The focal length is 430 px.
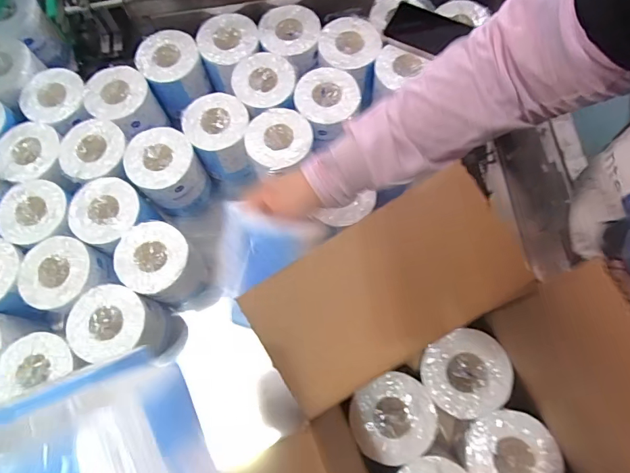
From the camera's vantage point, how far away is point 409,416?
0.479 metres

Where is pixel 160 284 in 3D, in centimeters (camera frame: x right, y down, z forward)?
(-19.9, 6.2, 55.0)

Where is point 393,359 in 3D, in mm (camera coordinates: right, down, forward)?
(56, 87, 303)

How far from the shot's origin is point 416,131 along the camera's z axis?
1.291 feet

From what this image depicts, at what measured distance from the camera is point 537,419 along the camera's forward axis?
18.63 inches

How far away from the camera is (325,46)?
26.32 inches

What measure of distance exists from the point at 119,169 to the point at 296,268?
42.5 centimetres

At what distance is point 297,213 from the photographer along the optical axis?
0.453 m

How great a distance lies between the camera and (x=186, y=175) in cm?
60.9

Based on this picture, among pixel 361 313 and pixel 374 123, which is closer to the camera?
pixel 361 313

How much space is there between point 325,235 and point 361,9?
505 millimetres

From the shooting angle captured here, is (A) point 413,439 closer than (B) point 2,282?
Yes

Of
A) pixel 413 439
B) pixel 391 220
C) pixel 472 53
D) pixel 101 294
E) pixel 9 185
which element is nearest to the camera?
pixel 391 220

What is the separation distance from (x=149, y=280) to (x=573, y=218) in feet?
1.563

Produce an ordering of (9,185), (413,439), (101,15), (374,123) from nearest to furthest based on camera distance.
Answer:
(374,123)
(413,439)
(9,185)
(101,15)

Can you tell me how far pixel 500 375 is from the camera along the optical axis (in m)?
0.480

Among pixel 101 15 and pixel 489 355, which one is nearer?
pixel 489 355

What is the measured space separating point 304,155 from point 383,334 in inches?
14.43

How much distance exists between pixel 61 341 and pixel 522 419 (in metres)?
0.564

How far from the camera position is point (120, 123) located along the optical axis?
0.652m

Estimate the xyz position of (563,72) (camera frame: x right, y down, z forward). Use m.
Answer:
(0.178, -0.118, 0.307)

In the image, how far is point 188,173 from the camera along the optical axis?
614 mm

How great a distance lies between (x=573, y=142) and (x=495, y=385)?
32.2cm
